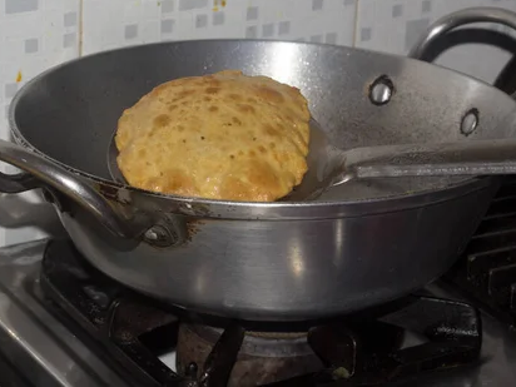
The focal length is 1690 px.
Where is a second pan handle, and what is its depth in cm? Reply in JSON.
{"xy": [491, 18], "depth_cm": 114.9}
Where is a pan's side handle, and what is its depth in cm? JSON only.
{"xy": [38, 178], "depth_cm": 92.8}
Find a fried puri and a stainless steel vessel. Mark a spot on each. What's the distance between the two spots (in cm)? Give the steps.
Fried puri: at (216, 138), depth: about 99.5 cm
Stainless steel vessel: at (263, 234), depth: about 90.2 cm
Difference across the image: about 5.9 cm
Depth difference = 99.5 - 90.2 = 9.3 cm
Straight-line distance = sqrt(difference across the image^2 + depth difference^2) = sqrt(5.9^2 + 9.3^2) = 11.0 cm
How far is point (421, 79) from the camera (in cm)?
113.4
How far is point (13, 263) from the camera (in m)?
1.108
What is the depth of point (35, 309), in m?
1.048
